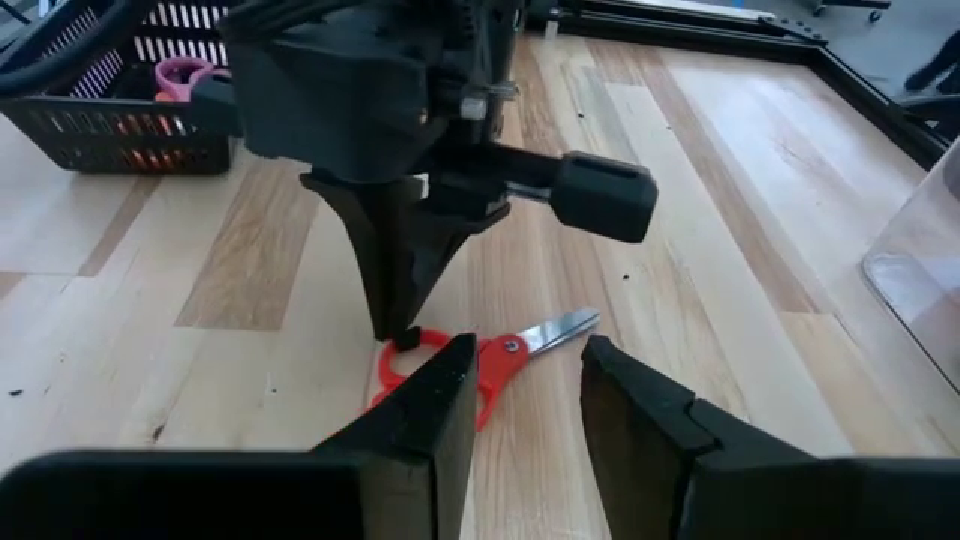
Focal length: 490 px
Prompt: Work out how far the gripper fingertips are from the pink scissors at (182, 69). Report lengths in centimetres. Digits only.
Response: 37.6

